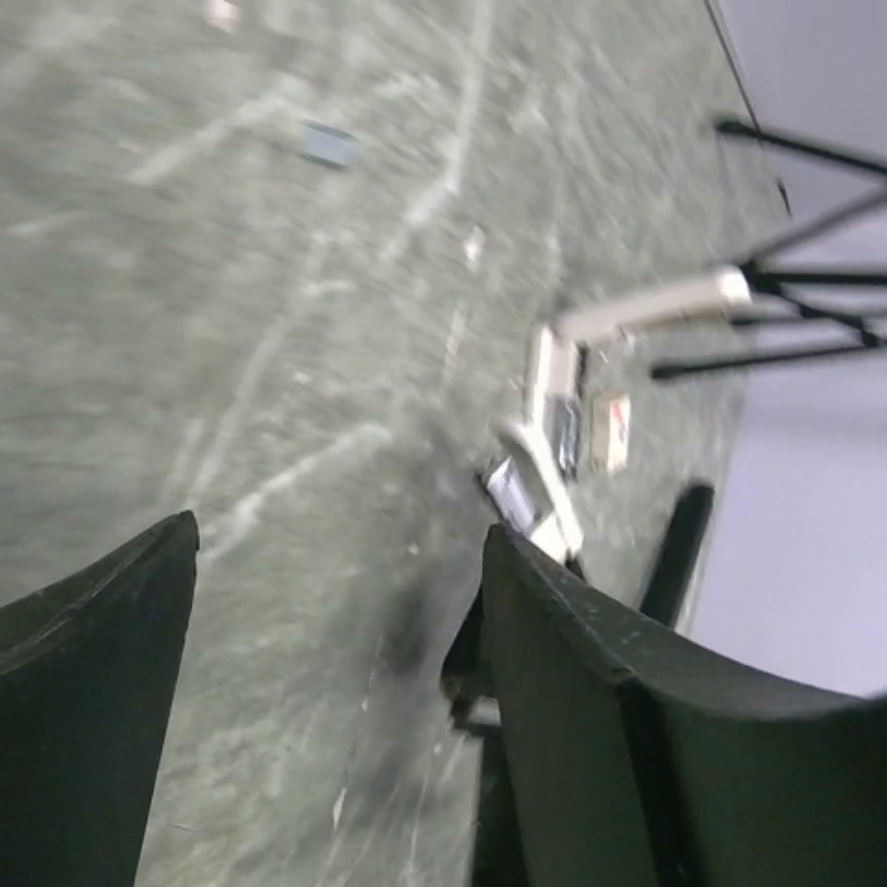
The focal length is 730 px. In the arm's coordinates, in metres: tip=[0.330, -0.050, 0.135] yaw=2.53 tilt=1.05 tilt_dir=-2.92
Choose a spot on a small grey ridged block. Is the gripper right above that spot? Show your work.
Small grey ridged block: at (328, 146)
Going straight down, the gripper lands at: (56, 453)
Gap right in the picture ~ 0.118 m
Gap up in the picture ~ 0.112 m
Picture right, in the arm's axes = (cos(yaw), sin(yaw)) = (cos(2.53), sin(2.53)) = (-0.819, 0.574)
Picture up, in the arm's axes = (-sin(yaw), cos(yaw)) = (-0.574, -0.819)
Move = gap right * picture right + gap up * picture up = 0.118 * (-0.819, 0.574) + 0.112 * (-0.574, -0.819) = (-0.161, -0.024) m
Target = tip + move = (0.330, -0.050) + (-0.161, -0.024) = (0.169, -0.074) m
Distance to move = sqrt((-0.161)**2 + (-0.024)**2) = 0.163 m
Lined up (within 0.02 m)? 0.163 >= 0.02, so no
